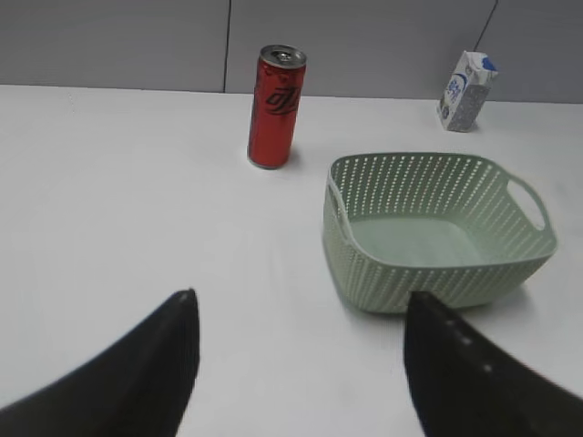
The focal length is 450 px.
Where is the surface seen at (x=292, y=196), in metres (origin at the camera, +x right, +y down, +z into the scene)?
(0.002, -0.009, 0.527)

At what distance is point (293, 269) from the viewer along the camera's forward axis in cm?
44.3

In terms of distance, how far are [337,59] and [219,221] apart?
1.159 feet

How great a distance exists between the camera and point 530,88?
0.82m

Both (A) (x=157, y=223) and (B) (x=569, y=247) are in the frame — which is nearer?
(A) (x=157, y=223)

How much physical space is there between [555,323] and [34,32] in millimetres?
686

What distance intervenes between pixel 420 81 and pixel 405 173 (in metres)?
0.32

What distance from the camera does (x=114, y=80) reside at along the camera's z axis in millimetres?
633

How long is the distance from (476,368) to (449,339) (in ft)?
0.04

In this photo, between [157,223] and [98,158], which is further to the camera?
[98,158]

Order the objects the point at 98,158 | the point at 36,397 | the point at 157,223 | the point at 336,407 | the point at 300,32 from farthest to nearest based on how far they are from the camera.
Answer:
1. the point at 300,32
2. the point at 98,158
3. the point at 157,223
4. the point at 336,407
5. the point at 36,397

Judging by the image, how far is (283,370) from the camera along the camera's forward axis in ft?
1.20

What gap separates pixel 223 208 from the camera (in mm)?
492

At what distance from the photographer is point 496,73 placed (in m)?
0.66

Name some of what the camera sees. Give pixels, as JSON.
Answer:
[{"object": "cut-out handle", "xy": [528, 199]}]

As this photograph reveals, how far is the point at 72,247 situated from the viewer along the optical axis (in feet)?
1.38

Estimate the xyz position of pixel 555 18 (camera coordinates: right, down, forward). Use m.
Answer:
(0.425, -0.298, 0.728)

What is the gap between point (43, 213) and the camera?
445mm
